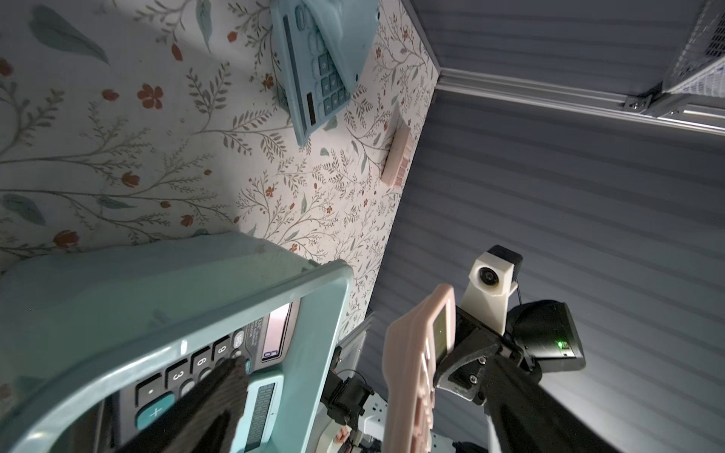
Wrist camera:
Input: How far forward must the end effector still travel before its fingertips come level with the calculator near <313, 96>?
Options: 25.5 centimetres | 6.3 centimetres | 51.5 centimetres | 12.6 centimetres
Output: 25.5 centimetres
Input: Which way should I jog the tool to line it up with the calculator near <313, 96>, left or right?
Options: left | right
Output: left
